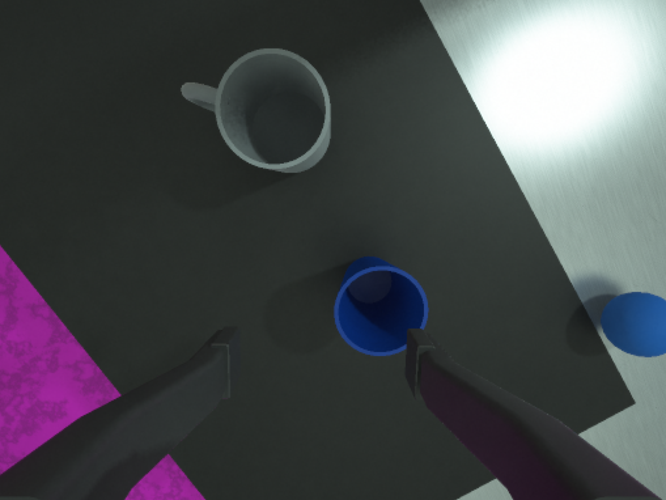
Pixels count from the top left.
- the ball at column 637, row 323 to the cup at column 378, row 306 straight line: 215mm
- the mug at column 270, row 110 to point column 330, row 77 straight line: 59mm
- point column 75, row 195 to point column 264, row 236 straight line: 174mm
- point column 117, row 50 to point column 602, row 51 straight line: 413mm
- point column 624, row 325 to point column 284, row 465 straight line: 345mm
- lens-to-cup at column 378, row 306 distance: 342mm
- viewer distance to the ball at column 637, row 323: 312mm
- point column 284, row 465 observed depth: 388mm
